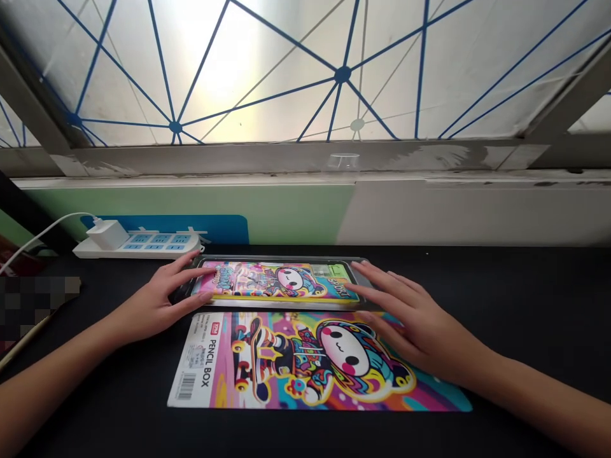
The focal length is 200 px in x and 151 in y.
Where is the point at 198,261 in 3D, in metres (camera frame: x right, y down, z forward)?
(-0.174, 0.072, 0.298)

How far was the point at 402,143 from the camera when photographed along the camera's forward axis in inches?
15.58

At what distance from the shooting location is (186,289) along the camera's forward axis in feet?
0.83

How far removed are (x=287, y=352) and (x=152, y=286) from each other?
19.7cm

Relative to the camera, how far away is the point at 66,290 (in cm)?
24.5

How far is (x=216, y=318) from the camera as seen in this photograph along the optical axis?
0.25 m

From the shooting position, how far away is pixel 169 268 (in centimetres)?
25.4

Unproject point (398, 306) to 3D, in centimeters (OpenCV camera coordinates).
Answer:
(9.2, 10.7, 24.2)

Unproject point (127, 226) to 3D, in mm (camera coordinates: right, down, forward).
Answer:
(-364, -6, 340)

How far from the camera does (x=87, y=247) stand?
288 millimetres

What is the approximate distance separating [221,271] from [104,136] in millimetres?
378

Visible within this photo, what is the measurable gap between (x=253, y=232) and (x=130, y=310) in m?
0.26

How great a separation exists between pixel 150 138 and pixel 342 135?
336 mm

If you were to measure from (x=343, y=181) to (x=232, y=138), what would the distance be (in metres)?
0.21

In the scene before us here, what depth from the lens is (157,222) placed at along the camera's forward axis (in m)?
0.35

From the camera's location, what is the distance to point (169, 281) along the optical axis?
23.3 centimetres

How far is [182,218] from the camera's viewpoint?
14.20 inches
